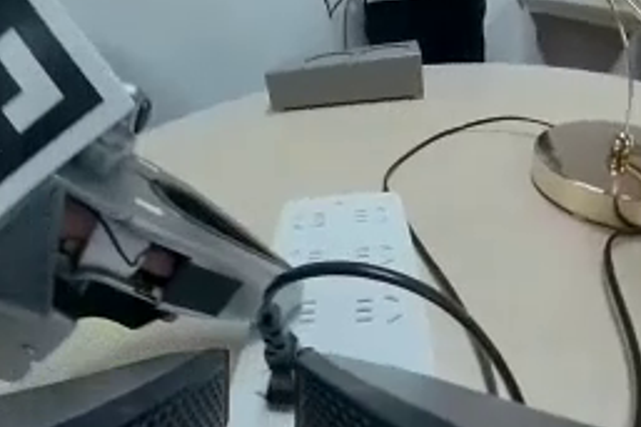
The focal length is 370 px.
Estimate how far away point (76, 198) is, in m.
0.124
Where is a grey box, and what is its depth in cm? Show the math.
Position in the image: (387, 71)
Endpoints: (268, 84), (419, 70)
Span in pixels = √((419 − 268)² + (84 − 70)²) = 152 px
Physical span ≈ 22.3 cm
Depth = focal length × physical span / span in pixels = 370 × 22.3 / 152 = 54.3 cm
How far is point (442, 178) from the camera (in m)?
0.322
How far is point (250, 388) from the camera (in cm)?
16.7
